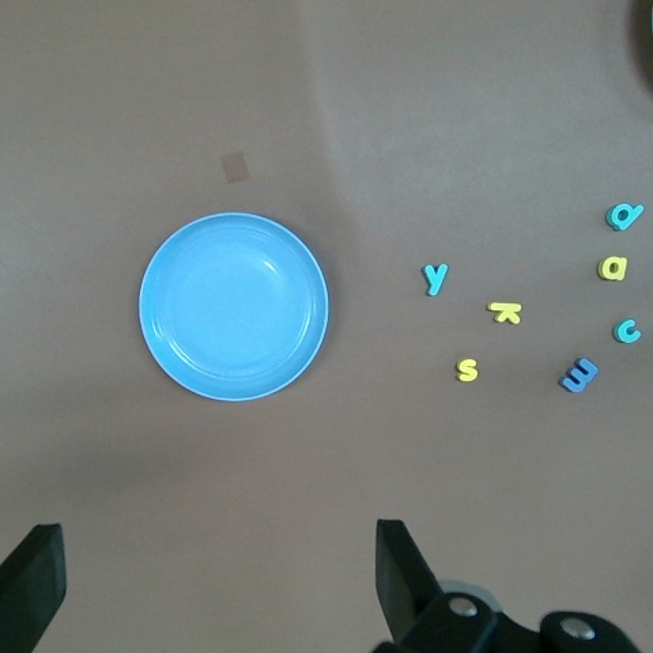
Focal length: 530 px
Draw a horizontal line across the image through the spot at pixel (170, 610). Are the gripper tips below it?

no

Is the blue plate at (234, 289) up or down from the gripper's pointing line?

up

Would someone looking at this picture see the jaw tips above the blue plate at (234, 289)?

no

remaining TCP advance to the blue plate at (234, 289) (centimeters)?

41.2 cm

